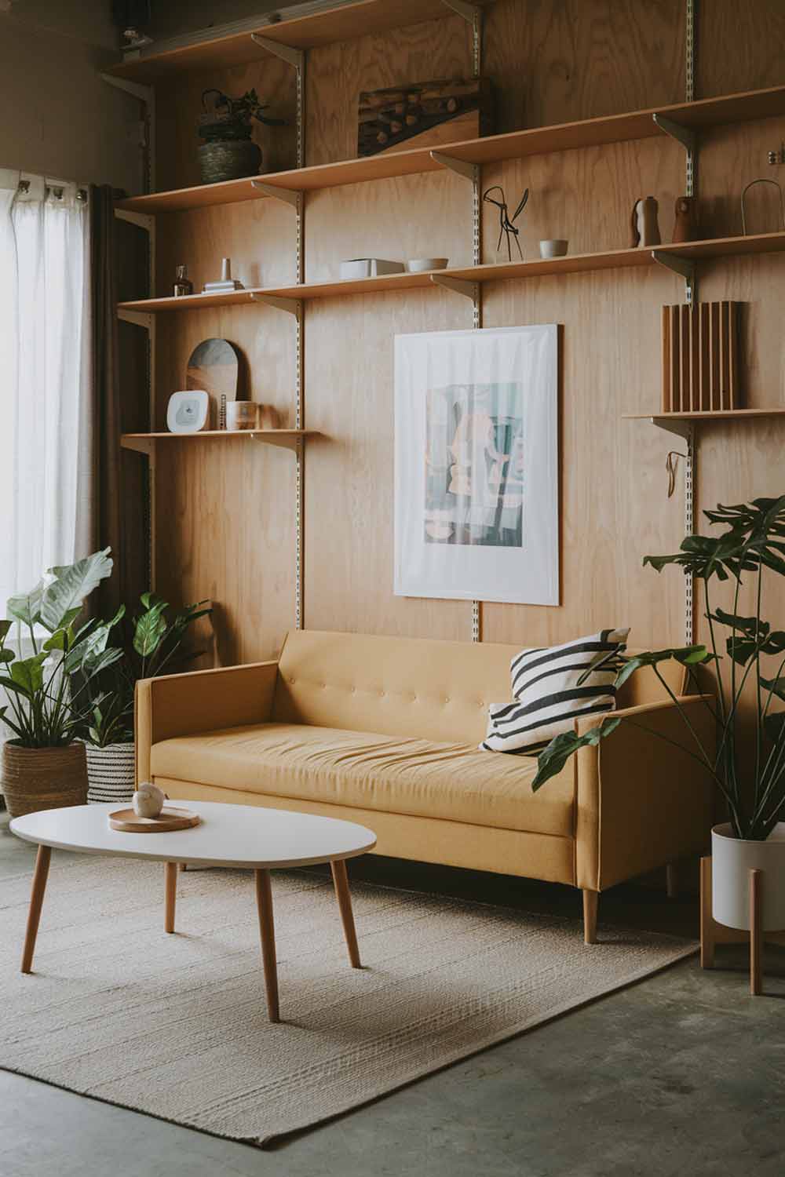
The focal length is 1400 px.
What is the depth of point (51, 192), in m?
5.559
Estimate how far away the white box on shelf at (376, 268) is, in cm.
499.2
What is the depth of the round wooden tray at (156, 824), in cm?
355.9
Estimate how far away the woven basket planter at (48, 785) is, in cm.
510.5
